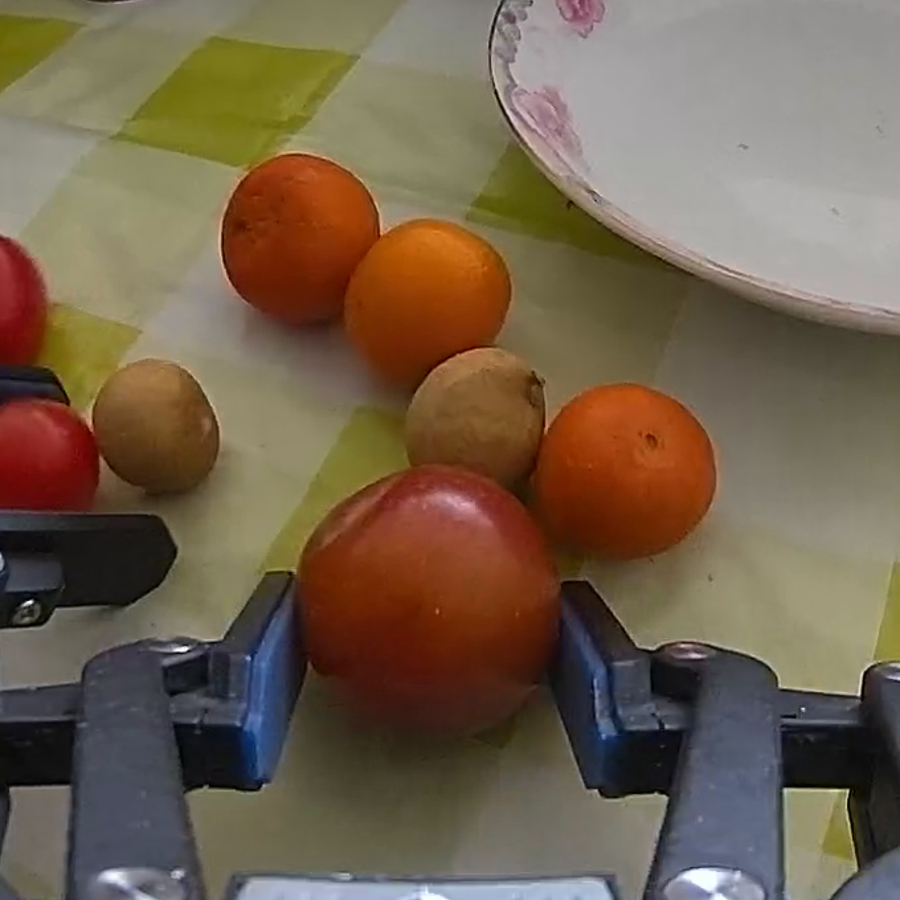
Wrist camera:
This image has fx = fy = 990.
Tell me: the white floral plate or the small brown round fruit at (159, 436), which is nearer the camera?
Looks like the small brown round fruit.
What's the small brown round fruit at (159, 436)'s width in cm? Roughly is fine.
I'd put it at 2 centimeters.
